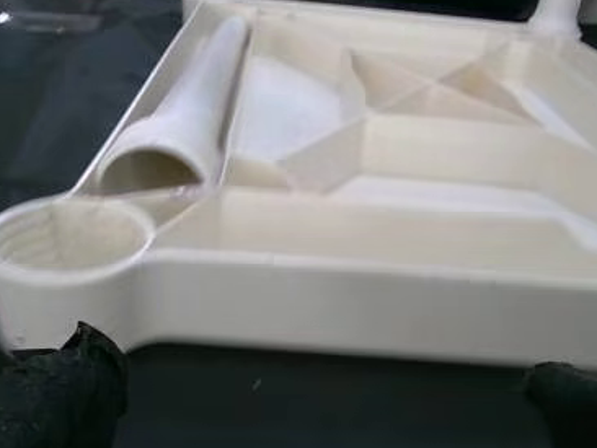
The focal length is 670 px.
the spot at pixel (238, 323) distance from the spot at pixel (211, 360) (centimetres): 2
the spot at pixel (105, 318) distance from the spot at pixel (297, 311) (centimetres): 6
the spot at pixel (97, 106) distance from the spot at pixel (588, 220) (centimetres): 32
the spot at pixel (97, 106) z-depth (centimetres): 46
the spot at pixel (211, 360) vs the spot at pixel (588, 220) closest: spot at pixel (211, 360)
